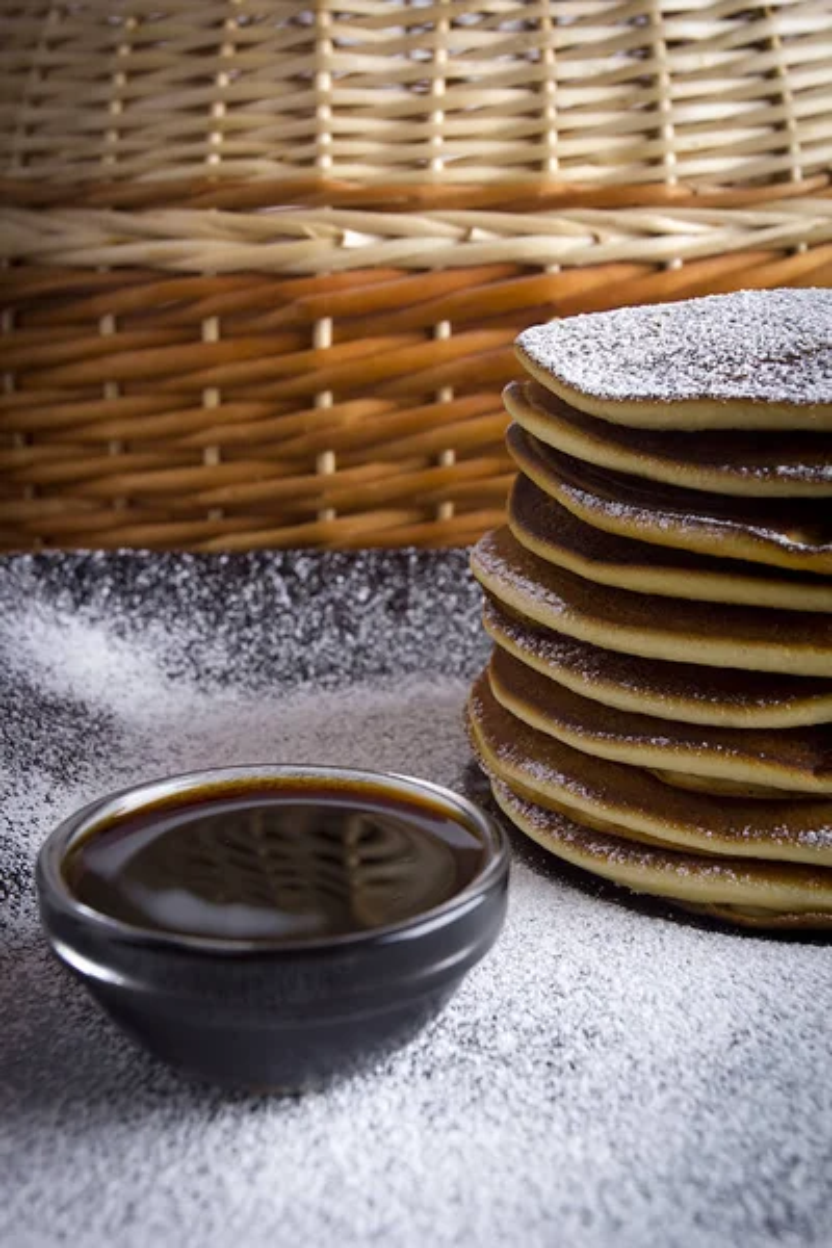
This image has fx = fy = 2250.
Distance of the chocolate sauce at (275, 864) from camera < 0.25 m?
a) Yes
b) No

b)

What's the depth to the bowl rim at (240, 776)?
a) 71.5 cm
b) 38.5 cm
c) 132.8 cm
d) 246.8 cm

b)

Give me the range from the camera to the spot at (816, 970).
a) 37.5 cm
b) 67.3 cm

a)

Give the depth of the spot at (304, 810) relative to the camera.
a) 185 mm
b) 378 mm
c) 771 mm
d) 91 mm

b)

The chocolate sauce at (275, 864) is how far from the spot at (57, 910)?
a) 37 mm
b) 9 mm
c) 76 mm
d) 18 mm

a)

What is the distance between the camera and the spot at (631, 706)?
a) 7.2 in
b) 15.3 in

b)

